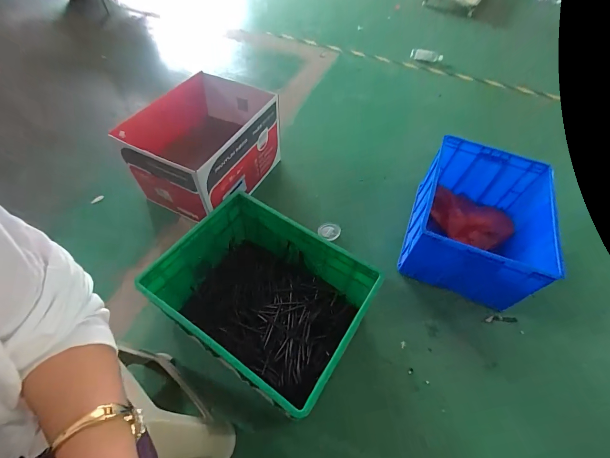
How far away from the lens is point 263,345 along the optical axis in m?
0.864

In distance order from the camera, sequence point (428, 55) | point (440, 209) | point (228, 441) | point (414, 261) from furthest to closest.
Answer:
1. point (428, 55)
2. point (440, 209)
3. point (414, 261)
4. point (228, 441)

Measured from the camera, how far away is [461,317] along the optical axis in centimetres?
102.2

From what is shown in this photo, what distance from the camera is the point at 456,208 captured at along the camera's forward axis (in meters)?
1.161

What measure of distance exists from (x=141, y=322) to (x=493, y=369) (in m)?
1.126

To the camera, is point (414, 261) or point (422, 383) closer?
point (422, 383)

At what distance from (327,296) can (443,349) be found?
412 mm

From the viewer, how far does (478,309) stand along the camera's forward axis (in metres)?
1.039

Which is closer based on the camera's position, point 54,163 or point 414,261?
point 414,261

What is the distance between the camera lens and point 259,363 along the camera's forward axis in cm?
83.5

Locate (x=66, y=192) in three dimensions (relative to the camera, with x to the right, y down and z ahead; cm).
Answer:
(-101.7, -15.3, 126.8)

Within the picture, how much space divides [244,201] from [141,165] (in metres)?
0.425

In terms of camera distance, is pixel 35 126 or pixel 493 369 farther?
pixel 35 126

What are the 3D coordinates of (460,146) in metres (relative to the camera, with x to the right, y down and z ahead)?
(0.594, -0.317, 1.139)

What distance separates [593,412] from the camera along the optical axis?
86.3 centimetres

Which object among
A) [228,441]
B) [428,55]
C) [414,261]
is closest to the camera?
[228,441]

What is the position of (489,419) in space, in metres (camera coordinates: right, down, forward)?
(0.529, 0.546, 0.852)

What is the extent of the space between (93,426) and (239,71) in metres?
1.909

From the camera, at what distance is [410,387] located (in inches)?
35.91

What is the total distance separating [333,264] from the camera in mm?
896

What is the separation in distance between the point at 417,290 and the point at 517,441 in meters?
0.478

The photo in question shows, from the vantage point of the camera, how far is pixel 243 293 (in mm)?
960

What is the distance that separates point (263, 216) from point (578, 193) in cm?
237.6
